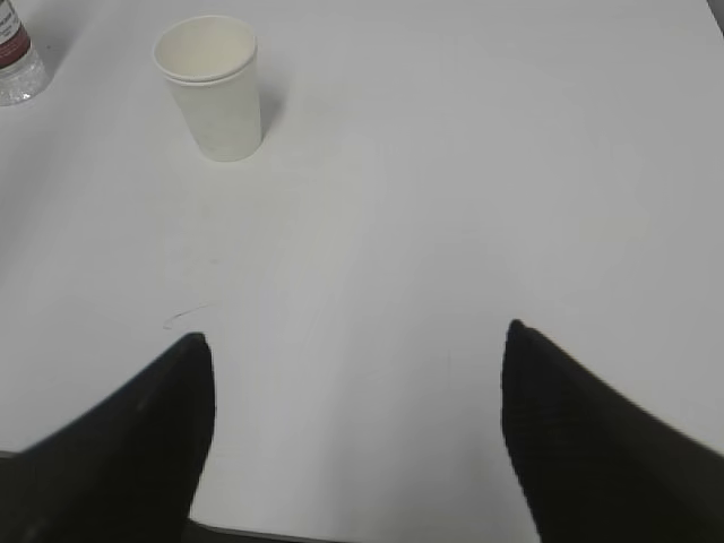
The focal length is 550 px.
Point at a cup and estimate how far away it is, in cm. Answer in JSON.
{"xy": [205, 55], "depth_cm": 42.1}
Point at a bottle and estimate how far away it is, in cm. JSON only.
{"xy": [24, 78], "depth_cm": 47.5}
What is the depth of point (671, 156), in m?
0.445
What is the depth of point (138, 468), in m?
0.083
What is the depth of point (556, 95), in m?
0.490
